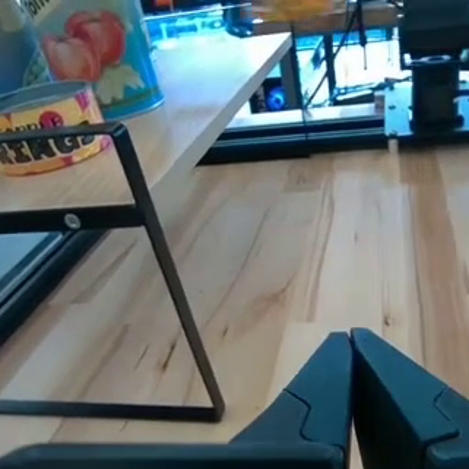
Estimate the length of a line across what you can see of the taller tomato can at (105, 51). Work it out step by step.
True size: about 6.1 cm
Edge pixels: (50, 65), (146, 41)
Size in the image = sqrt((146 - 50)^2 + (65 - 41)^2) = 99 px
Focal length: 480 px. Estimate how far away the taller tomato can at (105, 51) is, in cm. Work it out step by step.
Depth = focal length * true size / size in the image = 480 * 6.1 / 99 = 29.6 cm
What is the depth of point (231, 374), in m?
0.314
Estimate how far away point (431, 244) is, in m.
0.405
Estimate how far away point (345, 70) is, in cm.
280.4
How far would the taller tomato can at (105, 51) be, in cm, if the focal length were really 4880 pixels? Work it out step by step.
Depth = focal length * true size / size in the image = 4880 * 6.1 / 99 = 300.7 cm
